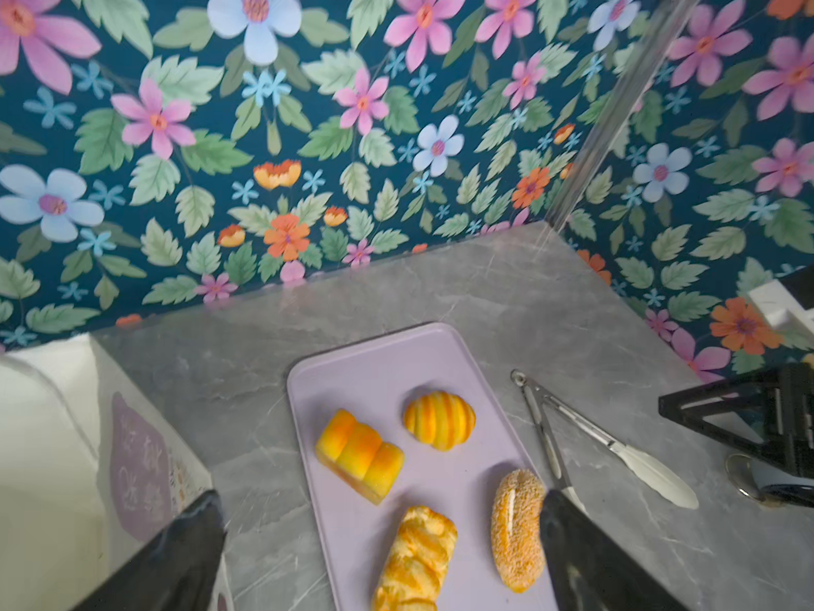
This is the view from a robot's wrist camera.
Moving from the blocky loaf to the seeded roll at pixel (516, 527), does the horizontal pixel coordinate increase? yes
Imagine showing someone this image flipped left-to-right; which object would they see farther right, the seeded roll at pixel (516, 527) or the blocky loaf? the blocky loaf
